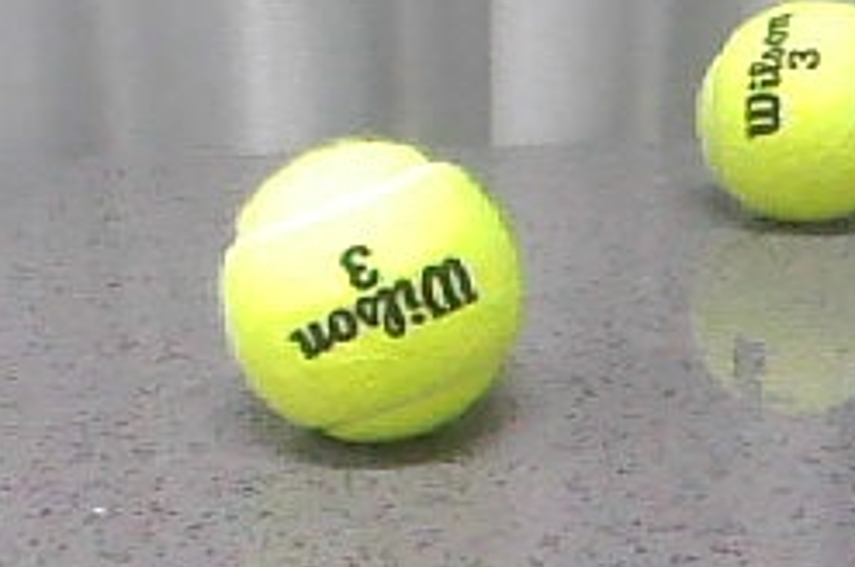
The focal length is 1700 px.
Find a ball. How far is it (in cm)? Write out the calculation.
Position in the image: (811, 95)
Opposite edges: (811, 1), (811, 219)
Apparent size = 219 - 1 = 218 px
Real size: about 6.4 cm
Distance from the camera = focal length * real size / apparent size = 1700 * 6.4 / 218 = 49.9 cm
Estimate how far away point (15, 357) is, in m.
0.451
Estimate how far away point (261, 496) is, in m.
0.362
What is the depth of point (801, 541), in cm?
33.6
